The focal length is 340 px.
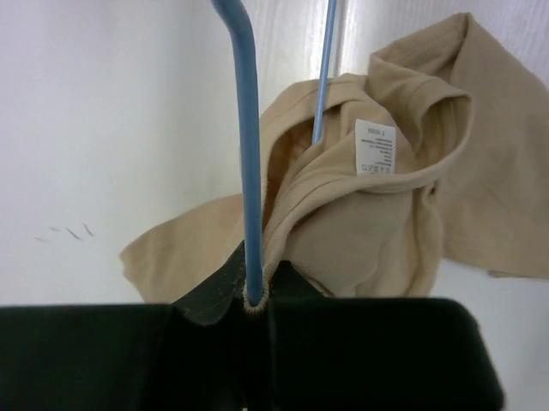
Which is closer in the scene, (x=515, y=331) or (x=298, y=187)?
(x=298, y=187)

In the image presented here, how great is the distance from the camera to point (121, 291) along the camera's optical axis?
328 mm

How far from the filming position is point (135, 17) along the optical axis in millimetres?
268

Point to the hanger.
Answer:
[250, 171]

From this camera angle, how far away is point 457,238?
0.832 feet

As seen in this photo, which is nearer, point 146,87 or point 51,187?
point 146,87

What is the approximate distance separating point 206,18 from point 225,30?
0.058ft

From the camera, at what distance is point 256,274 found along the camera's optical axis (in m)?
0.09

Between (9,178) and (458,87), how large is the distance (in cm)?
39.4

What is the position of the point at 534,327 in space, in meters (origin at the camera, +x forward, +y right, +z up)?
(0.267, 0.207, -0.098)

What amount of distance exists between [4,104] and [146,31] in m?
0.16

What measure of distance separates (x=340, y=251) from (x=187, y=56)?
208 mm

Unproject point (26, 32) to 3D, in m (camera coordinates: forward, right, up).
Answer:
(0.287, -0.216, 0.150)

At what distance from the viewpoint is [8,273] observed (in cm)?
34.8

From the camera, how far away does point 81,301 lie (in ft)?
1.11

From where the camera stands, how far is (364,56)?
0.25 m

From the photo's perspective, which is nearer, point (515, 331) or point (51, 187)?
point (515, 331)

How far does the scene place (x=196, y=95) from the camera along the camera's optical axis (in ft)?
0.90
